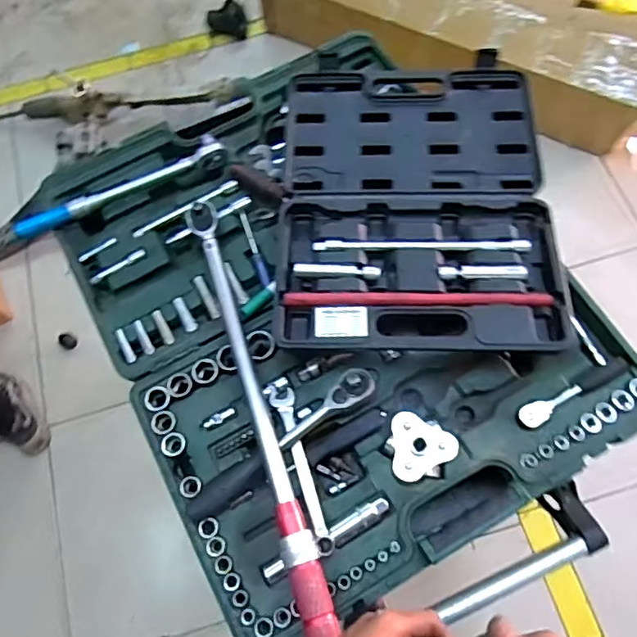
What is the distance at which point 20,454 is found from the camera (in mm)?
1486

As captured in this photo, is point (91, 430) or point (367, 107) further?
point (91, 430)

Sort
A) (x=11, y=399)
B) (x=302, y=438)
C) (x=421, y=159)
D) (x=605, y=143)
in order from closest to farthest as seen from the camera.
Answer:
(x=302, y=438) < (x=421, y=159) < (x=11, y=399) < (x=605, y=143)

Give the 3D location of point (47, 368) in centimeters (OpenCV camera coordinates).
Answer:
(-79.2, 14.5, 162.7)

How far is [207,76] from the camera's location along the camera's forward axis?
6.194 feet

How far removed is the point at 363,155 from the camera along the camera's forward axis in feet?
2.435

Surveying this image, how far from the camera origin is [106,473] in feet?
4.976

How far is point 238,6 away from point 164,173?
1.525 m

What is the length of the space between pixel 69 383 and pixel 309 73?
120.2 centimetres

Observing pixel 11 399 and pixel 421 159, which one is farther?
pixel 11 399

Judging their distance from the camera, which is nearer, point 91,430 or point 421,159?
point 421,159

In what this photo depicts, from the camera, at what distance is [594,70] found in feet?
5.103

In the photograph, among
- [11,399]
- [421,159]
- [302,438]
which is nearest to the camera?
[302,438]

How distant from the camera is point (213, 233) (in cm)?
71.7

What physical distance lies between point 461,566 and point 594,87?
1.341 metres

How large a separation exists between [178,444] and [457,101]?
57.7 centimetres

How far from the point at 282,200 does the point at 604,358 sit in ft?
1.439

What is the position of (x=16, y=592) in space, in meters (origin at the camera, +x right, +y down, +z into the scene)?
(-0.768, 0.697, 1.418)

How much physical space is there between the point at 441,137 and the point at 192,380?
45.2 cm

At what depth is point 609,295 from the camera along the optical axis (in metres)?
1.561

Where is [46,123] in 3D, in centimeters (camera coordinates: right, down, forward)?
(-92.3, -66.2, 188.9)

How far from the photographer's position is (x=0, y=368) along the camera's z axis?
1622 mm

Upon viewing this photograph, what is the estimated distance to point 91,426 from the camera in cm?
154.8
